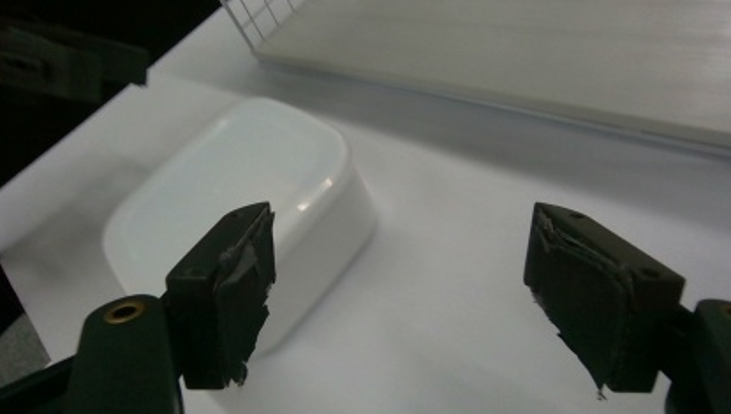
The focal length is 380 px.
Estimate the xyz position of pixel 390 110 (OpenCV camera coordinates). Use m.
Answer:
(0.018, -0.072, 0.285)

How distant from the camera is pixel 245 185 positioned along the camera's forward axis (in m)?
0.192

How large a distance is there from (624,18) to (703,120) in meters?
0.094

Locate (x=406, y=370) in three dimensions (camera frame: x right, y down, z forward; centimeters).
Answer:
(1.9, 7.7, 18.0)

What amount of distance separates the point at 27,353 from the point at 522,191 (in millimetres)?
343

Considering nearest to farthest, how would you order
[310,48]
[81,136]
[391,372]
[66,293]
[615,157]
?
[391,372]
[615,157]
[66,293]
[310,48]
[81,136]

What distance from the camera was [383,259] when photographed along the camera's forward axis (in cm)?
21.7

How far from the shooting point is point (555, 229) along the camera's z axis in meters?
0.087

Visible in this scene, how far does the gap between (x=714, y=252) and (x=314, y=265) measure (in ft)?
0.598

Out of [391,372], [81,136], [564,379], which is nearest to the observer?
[564,379]

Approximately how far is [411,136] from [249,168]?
0.115 metres

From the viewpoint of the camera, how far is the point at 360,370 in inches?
7.35

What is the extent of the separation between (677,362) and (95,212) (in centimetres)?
39.3

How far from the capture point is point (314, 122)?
0.654 feet

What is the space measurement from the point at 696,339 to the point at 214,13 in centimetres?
62.0

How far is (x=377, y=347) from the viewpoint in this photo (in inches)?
7.49

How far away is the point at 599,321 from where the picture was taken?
0.240 ft

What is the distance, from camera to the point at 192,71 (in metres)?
0.425

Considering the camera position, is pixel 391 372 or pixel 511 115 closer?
pixel 391 372

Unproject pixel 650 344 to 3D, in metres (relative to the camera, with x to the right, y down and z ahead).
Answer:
(0.051, 0.025, 0.068)

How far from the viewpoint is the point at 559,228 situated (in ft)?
0.284

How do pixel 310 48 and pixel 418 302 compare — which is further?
pixel 310 48
